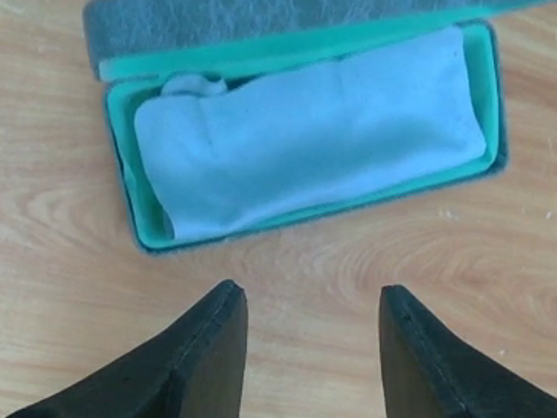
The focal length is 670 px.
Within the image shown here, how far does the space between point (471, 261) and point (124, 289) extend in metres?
0.156

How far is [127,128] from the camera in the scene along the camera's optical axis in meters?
0.247

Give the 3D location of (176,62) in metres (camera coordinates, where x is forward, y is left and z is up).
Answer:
(0.207, 0.031, 0.045)

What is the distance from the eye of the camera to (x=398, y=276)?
0.978 feet

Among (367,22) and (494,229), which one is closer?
(367,22)

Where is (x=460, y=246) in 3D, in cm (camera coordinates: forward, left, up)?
(30.4, -8.4, -1.7)

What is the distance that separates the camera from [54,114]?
252 millimetres

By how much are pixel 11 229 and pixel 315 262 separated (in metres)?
0.121

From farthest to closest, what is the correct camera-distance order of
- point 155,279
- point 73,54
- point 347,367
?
point 347,367, point 155,279, point 73,54

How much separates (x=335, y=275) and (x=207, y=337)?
186 millimetres

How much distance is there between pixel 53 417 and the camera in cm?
7.5

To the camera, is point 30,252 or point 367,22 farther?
point 30,252

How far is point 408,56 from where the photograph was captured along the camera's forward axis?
0.267m

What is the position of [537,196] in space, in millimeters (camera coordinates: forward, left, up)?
(310, -123, 6)

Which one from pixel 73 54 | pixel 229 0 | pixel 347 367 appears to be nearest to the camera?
pixel 229 0

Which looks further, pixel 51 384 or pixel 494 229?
pixel 494 229

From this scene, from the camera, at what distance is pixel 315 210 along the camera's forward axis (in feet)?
0.892

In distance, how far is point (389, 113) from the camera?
0.270 metres

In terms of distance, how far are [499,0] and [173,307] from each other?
0.168 meters

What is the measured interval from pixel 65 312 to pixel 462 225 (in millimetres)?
175

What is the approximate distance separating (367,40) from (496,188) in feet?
0.333

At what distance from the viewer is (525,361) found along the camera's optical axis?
1.058 feet

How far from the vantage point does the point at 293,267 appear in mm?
285
